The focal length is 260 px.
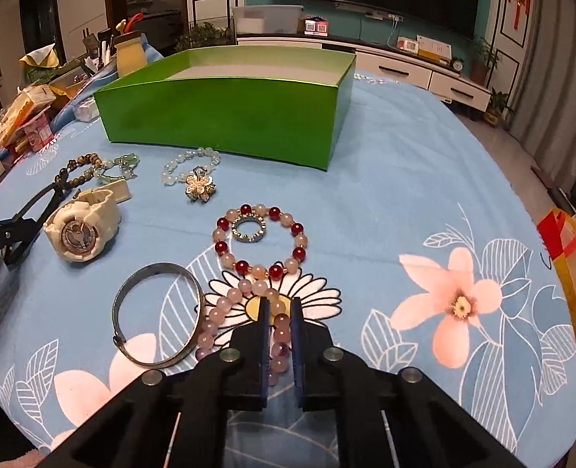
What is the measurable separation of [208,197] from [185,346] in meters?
0.112

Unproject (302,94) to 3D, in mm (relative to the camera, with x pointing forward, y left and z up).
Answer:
(161, -10, 98)

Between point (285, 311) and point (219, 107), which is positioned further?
point (219, 107)

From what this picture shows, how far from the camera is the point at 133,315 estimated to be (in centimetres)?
12.0

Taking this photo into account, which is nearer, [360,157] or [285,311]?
[285,311]

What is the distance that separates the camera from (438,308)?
0.129m

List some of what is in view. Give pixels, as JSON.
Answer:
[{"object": "orange box", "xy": [574, 273]}, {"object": "pale pink bead bracelet", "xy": [240, 302]}]

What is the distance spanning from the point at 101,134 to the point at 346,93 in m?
0.328

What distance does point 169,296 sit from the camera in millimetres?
130

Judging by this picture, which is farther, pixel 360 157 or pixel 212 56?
pixel 212 56

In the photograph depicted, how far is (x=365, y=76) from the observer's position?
1.492ft

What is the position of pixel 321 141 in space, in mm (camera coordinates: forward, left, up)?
(187, -26, 71)

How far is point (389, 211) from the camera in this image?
180mm

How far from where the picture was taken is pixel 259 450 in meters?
0.081

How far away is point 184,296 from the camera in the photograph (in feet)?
0.431

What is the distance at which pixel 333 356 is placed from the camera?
0.077 meters

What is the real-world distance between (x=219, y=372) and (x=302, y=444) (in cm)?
6.0

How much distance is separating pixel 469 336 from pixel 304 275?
0.110m
